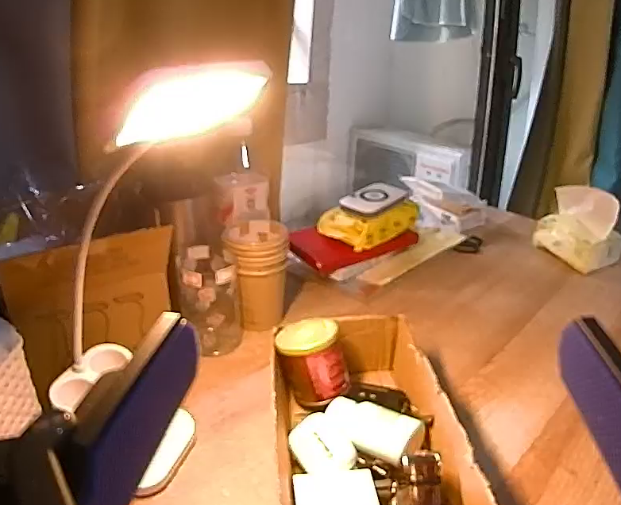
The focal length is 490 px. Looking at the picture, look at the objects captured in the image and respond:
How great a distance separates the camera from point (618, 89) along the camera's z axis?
106.1 centimetres

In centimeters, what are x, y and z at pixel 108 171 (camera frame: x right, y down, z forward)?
(-21.6, -8.0, 47.9)

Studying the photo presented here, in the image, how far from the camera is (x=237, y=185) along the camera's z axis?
550 mm

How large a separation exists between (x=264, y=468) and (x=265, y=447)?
0.081 ft

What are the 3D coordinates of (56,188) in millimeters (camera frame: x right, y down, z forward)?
(-248, -54, 424)

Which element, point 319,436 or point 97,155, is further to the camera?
point 97,155

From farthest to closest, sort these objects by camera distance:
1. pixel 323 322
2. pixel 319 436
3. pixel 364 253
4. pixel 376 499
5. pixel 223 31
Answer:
pixel 364 253 → pixel 223 31 → pixel 323 322 → pixel 319 436 → pixel 376 499

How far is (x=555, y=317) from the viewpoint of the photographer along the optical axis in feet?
1.830

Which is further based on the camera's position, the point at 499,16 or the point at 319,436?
the point at 499,16

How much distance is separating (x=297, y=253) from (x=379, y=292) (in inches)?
4.99

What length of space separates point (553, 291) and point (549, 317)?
7.1cm

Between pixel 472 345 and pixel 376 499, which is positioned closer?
pixel 376 499

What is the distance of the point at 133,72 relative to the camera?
0.470 meters

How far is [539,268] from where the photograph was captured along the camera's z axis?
2.223 feet

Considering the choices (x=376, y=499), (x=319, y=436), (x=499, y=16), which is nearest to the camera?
(x=376, y=499)

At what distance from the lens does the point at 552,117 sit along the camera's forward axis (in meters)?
1.220

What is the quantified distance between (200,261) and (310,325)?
0.145 meters

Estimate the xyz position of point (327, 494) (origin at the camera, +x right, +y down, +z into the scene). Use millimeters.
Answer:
(7, 172, 316)

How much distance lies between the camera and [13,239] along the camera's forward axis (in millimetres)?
371

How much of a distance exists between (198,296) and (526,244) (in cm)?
54.4

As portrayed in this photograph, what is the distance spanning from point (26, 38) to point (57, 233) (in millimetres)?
179

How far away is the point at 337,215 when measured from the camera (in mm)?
689

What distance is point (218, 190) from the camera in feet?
1.834
